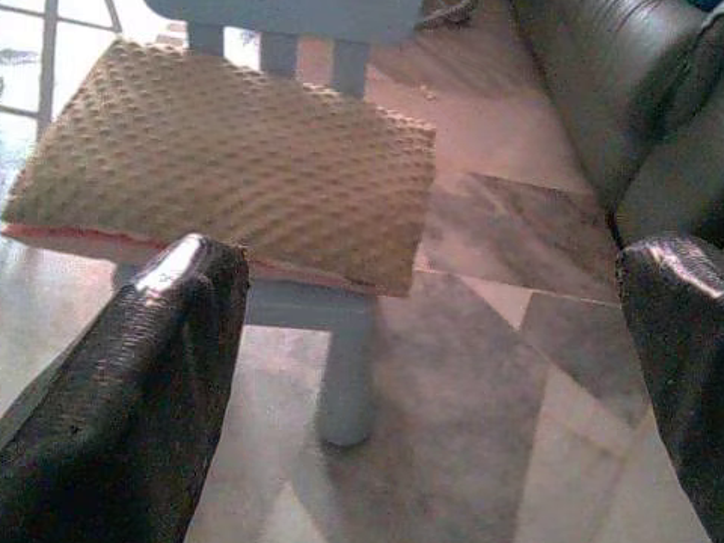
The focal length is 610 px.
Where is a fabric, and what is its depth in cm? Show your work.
Position in the image: (174, 142)
Endpoints: (45, 134), (424, 210)
Size in the image = sqrt((424 - 45)^2 + (210 - 134)^2) = 387 px
True size ≈ 40.5 cm
Distance from the camera = focal length * true size / size in the image = 610 * 40.5 / 387 = 63.8 cm
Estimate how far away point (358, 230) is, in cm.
60.6
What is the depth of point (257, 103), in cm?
69.7
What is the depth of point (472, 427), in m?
0.903
